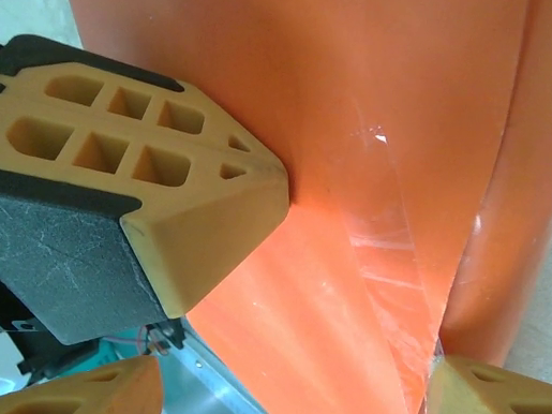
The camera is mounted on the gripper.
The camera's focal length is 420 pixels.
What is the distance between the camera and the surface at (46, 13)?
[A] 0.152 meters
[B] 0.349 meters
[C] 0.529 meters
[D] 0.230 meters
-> B
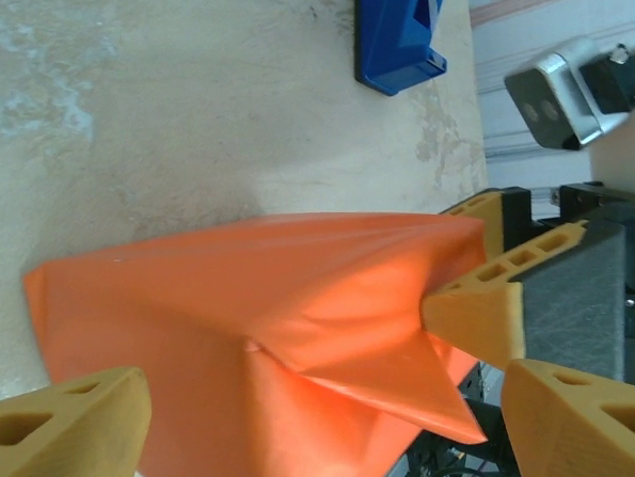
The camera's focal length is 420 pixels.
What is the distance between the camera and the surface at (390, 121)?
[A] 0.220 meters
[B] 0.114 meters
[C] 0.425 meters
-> C
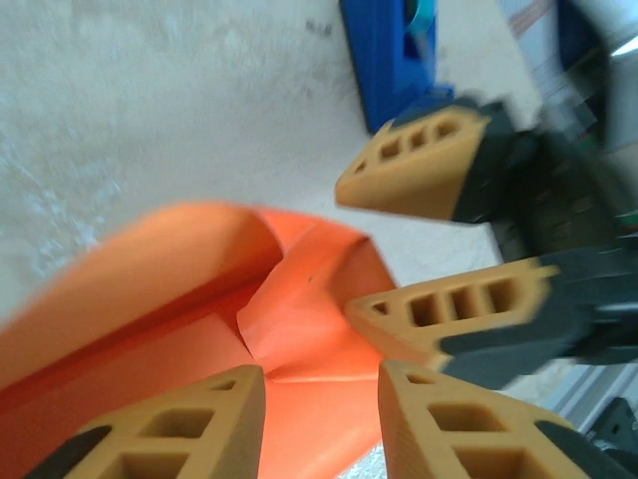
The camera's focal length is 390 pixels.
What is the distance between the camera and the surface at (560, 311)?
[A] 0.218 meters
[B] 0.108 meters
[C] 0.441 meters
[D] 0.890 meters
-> B
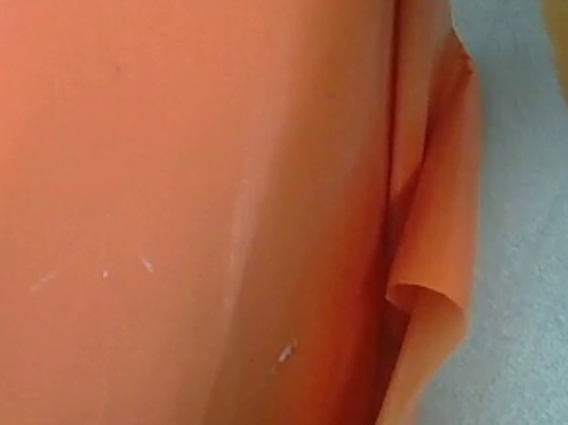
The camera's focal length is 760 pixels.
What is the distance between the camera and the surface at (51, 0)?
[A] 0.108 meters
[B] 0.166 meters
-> A
